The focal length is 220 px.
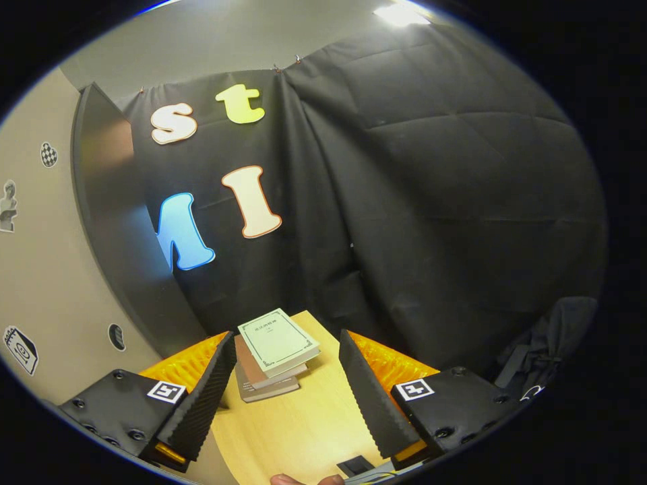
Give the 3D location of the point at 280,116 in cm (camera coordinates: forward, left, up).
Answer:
(80.0, 16.2, 64.5)

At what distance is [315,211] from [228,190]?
0.356m

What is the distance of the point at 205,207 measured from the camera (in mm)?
673

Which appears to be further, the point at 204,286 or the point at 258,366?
the point at 204,286

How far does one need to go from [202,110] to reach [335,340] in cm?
113.3

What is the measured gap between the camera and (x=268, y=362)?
460 millimetres

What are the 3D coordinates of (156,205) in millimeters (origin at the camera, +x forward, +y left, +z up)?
(560, 557, 152)

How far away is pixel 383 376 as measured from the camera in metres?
0.087

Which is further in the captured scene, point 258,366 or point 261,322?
point 261,322

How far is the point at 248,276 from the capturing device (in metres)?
0.779

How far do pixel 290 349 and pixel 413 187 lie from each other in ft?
2.144

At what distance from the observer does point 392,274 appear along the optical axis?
2.580 ft

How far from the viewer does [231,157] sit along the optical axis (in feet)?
2.352

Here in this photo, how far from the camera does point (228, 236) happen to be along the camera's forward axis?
0.727 metres

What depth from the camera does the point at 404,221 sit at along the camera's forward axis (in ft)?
2.299

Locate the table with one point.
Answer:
[298,431]

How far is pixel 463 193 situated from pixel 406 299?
47.7 cm
